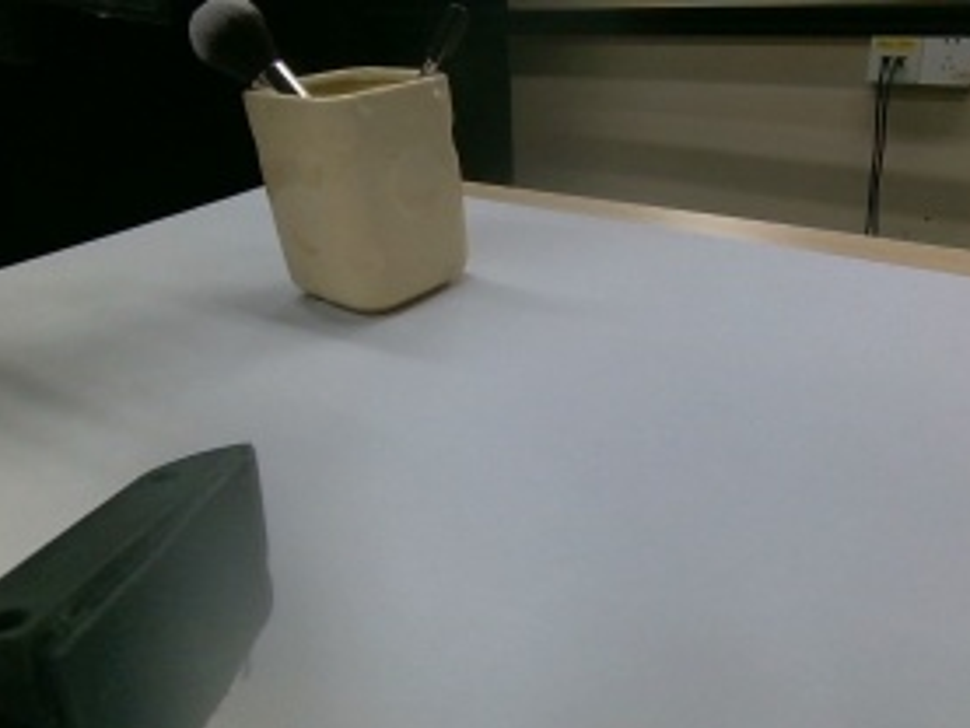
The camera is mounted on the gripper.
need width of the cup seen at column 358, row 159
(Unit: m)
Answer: 0.096 m.
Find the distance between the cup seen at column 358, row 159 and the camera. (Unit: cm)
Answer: 35.3 cm.
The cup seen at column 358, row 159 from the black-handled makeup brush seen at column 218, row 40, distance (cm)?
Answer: 8.7 cm.
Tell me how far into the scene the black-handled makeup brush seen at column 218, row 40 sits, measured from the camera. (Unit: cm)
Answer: 35.3 cm.
